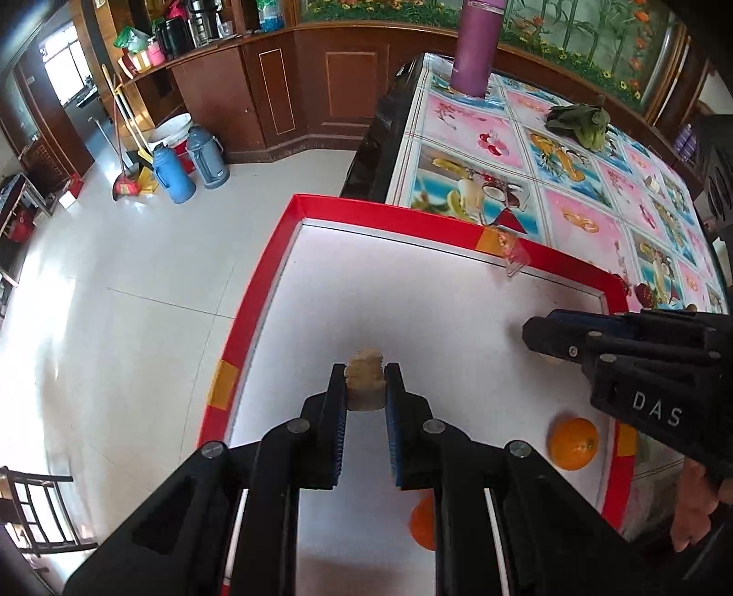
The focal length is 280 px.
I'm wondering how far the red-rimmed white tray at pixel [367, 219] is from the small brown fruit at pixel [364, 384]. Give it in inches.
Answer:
4.5 inches.
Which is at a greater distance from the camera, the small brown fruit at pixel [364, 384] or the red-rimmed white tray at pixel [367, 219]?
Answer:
The red-rimmed white tray.
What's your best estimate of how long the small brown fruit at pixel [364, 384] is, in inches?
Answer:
1.0 inches.
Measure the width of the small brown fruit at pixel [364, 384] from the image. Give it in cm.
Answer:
1.5 centimetres.
